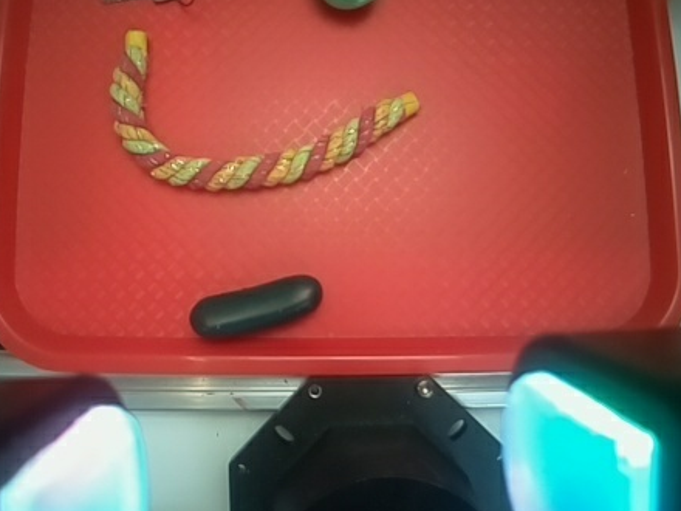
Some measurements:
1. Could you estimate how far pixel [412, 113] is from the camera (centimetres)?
28.7 centimeters
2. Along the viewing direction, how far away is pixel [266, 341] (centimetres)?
28.3 centimeters
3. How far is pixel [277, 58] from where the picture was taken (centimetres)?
29.3 centimeters
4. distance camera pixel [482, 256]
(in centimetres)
29.2 centimeters
